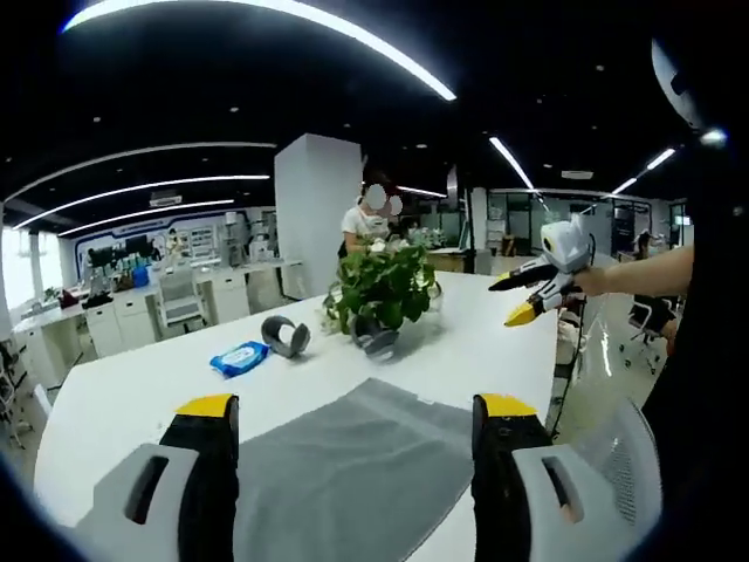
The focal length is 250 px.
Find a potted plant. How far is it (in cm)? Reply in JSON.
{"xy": [389, 289], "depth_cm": 71.8}
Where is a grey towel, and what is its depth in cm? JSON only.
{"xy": [352, 482], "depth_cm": 28.7}
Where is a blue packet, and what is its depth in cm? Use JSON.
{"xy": [232, 363], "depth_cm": 60.9}
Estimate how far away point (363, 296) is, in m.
0.752
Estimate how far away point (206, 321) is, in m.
2.515
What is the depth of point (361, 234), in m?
1.688
